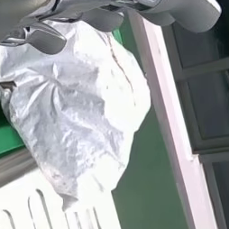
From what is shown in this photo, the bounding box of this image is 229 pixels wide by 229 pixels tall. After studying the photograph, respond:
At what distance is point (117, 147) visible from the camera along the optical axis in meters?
0.253

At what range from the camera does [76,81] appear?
0.237 m

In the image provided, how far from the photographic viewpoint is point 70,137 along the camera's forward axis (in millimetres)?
239

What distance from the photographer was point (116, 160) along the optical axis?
255mm

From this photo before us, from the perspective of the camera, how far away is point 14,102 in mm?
238

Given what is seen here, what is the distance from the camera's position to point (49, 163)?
0.240 m

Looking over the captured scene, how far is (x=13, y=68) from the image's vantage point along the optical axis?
0.760ft
